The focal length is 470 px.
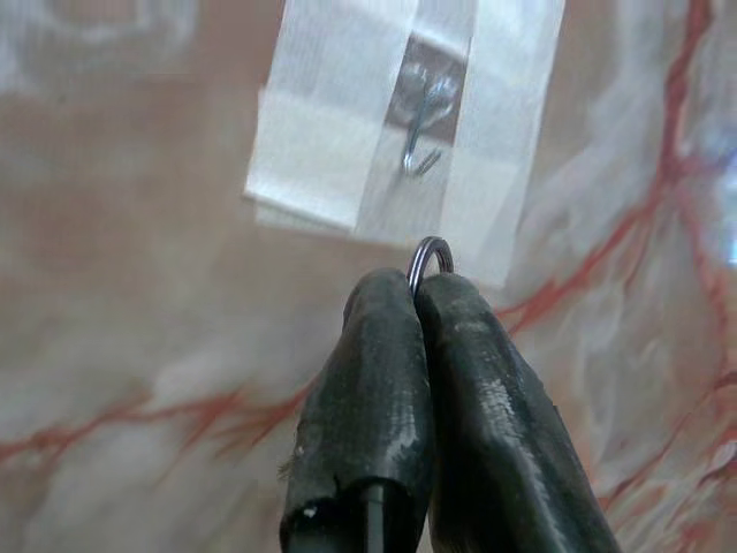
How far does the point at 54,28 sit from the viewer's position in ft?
0.30

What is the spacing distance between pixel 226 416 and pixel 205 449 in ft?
0.04

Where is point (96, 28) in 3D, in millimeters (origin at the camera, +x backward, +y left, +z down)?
(-95, 54, -49)

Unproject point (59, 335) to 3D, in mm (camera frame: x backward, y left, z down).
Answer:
(-108, 71, 16)

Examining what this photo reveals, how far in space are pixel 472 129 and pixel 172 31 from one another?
0.08 m

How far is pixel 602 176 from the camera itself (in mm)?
170

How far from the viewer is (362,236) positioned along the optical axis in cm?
13.5

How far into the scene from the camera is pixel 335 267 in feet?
0.44

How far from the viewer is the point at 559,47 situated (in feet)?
0.47

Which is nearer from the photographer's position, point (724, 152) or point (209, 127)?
point (209, 127)

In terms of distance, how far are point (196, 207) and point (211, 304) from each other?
0.03m

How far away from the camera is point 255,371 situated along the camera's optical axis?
5.29 inches

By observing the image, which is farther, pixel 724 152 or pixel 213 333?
pixel 724 152

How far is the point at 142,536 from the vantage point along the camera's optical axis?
0.449ft

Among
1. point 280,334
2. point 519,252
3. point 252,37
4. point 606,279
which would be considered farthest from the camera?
point 606,279

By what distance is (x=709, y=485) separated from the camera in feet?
1.09

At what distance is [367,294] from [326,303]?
0.194ft
